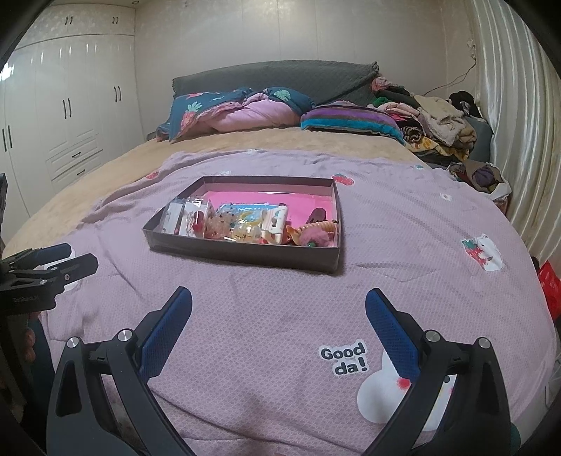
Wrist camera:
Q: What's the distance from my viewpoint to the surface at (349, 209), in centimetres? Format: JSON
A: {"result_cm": 39}
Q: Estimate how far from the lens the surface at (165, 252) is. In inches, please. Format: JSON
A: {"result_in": 12}
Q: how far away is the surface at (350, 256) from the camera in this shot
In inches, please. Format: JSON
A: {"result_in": 11}
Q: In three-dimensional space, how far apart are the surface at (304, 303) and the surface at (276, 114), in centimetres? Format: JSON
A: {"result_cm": 131}
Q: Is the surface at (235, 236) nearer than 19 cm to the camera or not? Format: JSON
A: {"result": false}
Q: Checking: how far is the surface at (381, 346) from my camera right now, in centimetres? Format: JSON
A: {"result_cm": 18}
